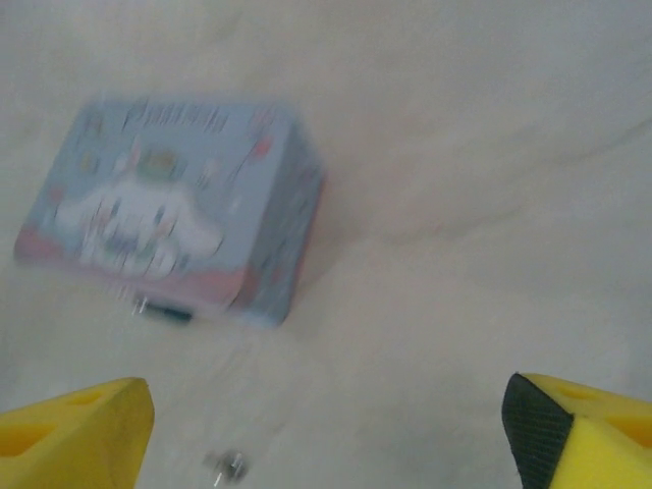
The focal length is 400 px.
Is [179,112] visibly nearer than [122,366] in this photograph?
Yes

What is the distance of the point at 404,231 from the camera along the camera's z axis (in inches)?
10.55

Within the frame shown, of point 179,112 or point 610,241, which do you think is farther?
point 179,112

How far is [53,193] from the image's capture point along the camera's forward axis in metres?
0.27

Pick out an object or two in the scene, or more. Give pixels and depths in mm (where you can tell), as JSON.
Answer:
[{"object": "padlock", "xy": [163, 309]}, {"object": "tin box", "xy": [173, 215], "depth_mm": 231}, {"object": "key", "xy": [229, 467], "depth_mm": 249}]

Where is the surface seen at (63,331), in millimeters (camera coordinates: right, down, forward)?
(-209, 70, 322)

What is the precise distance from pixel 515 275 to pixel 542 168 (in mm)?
74

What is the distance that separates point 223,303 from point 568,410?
6.47 inches

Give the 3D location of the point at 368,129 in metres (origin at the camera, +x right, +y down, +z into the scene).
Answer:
(0.036, -0.088, 0.303)

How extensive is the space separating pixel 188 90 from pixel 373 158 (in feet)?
0.65

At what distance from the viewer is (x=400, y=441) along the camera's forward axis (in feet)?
0.74

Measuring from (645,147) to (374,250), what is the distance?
0.18 meters

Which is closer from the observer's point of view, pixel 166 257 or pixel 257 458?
pixel 166 257

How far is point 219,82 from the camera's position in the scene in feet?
1.20

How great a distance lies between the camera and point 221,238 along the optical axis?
8.54 inches

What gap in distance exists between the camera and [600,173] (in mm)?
245

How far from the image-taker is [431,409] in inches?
8.99

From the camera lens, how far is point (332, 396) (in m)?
0.25
